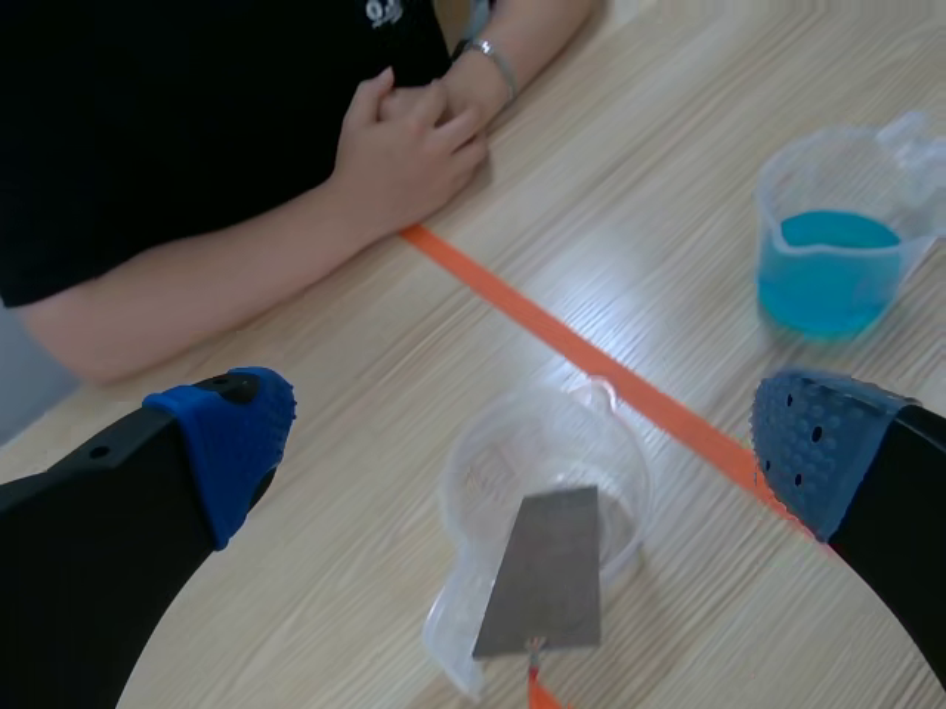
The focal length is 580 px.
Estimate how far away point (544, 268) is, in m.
0.44
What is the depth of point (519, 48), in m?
0.54
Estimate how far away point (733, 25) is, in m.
0.54
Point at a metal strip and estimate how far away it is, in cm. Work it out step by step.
Location: (549, 581)
Edge pixels: (496, 574), (598, 571)
Apparent size = √((598 - 496)² + (574 - 571)²) = 102 px
True size ≈ 4.4 cm
Distance = focal length × true size / apparent size = 580 × 4.4 / 102 = 25.0 cm
